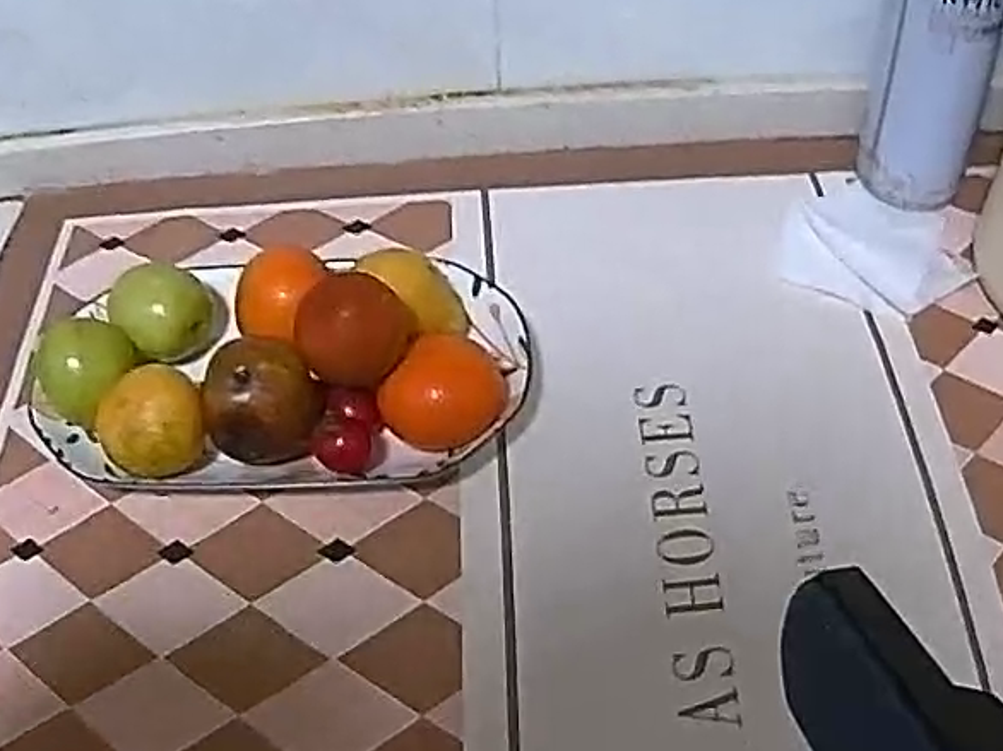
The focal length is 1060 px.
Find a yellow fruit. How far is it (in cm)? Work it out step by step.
Position in the image: (149, 421)
Edges: (135, 367), (160, 477)
Span in the image = sqrt((160 - 135)^2 + (477 - 367)^2) = 113 px
Actual span ≈ 5.6 cm
Distance = focal length * actual span / span in the image = 1060 * 5.6 / 113 = 52.5 cm
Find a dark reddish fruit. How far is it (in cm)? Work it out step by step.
Position in the image: (261, 401)
Edges: (238, 461), (283, 345)
Span in the image = sqrt((283 - 238)^2 + (461 - 345)^2) = 124 px
Actual span ≈ 6.2 cm
Distance = focal length * actual span / span in the image = 1060 * 6.2 / 124 = 53.0 cm
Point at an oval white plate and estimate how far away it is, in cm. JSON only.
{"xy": [507, 337], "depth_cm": 56.9}
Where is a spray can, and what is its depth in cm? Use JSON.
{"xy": [942, 24], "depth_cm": 53.8}
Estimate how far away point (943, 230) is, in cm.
60.8
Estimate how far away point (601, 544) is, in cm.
49.5
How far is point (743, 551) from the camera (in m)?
0.48
